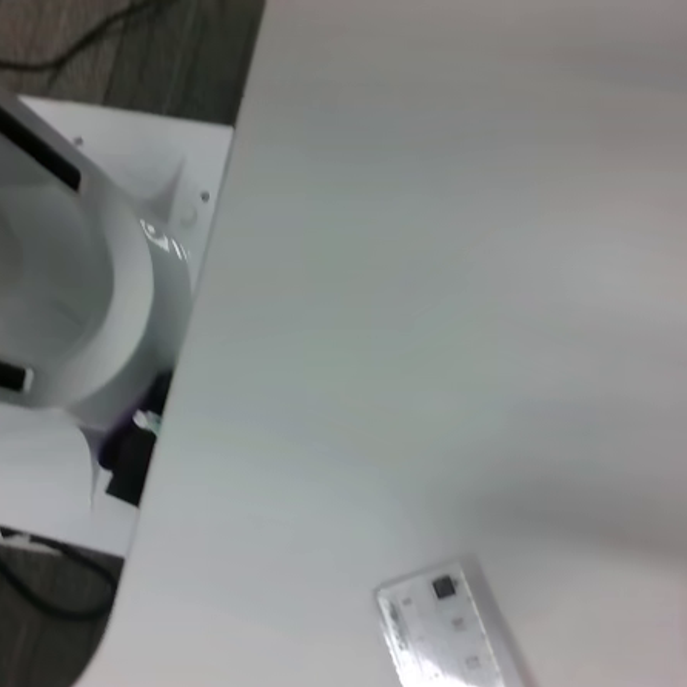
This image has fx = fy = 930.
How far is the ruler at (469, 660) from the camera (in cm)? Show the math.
Real size ≈ 3.1 cm
Edge pixels: (403, 686), (513, 644)
Size in pixels = sqrt((513 - 403)^2 + (686 - 644)^2) = 118 px
Distance = focal length * real size / size in pixels = 930 * 3.1 / 118 = 24.4 cm
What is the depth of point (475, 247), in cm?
26.5
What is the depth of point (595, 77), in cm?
26.6
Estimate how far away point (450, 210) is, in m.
0.268
